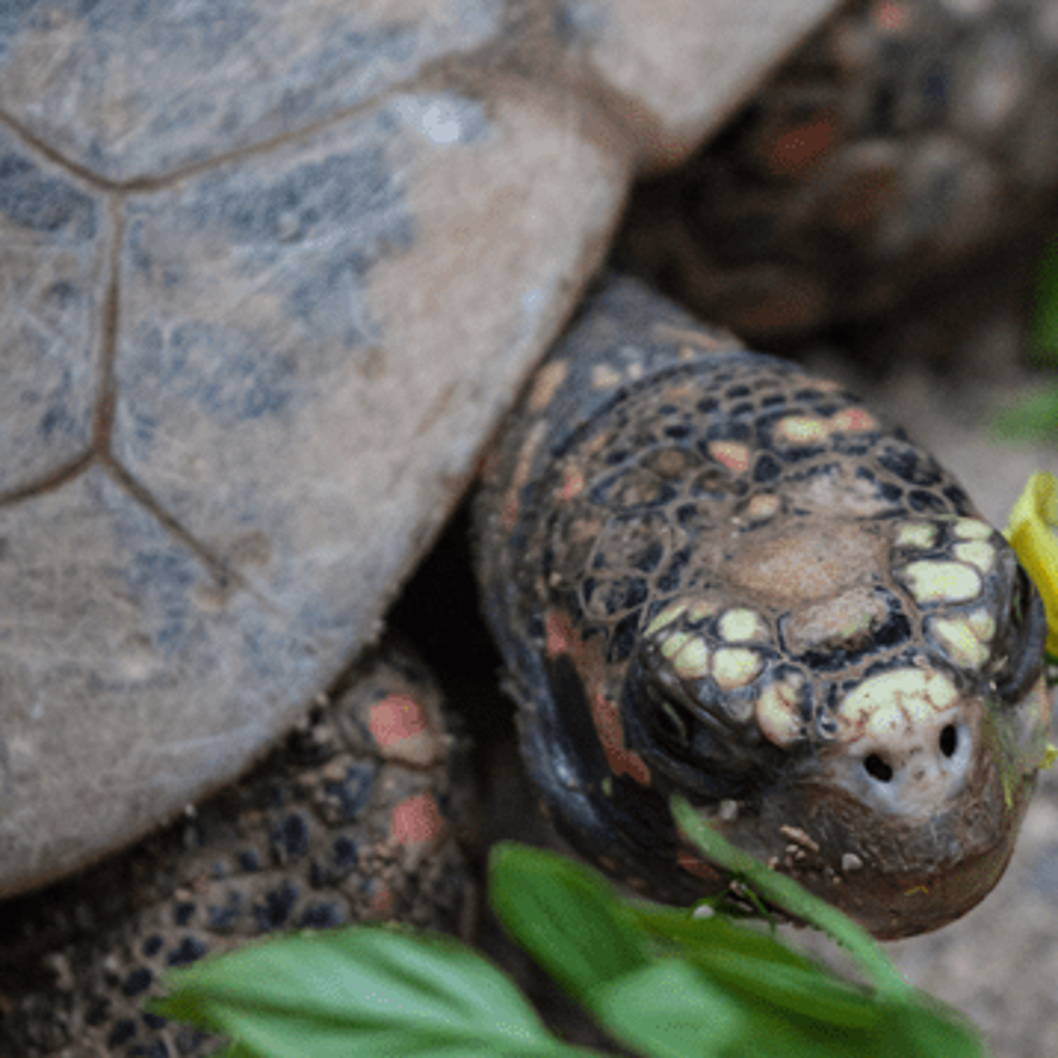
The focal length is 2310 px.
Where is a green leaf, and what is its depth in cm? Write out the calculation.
Position in the image: (370, 1015)
Endpoints: (172, 982), (568, 1050)
Size in pixels = √((568 − 172)² + (1050 − 982)²) = 402 px
Actual size ≈ 2.6 cm
Depth = focal length × actual size / size in pixels = 2310 × 2.6 / 402 = 14.9 cm
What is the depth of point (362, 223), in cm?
21.6
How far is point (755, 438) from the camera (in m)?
0.210
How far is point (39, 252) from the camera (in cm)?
20.9
